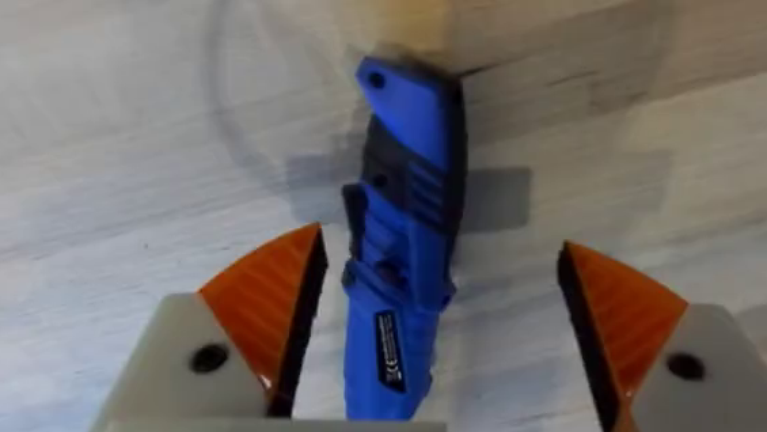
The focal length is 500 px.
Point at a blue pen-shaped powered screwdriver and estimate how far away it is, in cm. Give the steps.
Position in the image: (401, 258)
Endpoints: (350, 236), (454, 244)
Apparent size = √((454 − 350)² + (244 − 236)²) = 104 px
True size ≈ 4.9 cm
Distance = focal length × true size / apparent size = 500 × 4.9 / 104 = 23.6 cm
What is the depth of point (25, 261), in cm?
25.4
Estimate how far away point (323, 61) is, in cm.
22.0
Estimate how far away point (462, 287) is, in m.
0.281
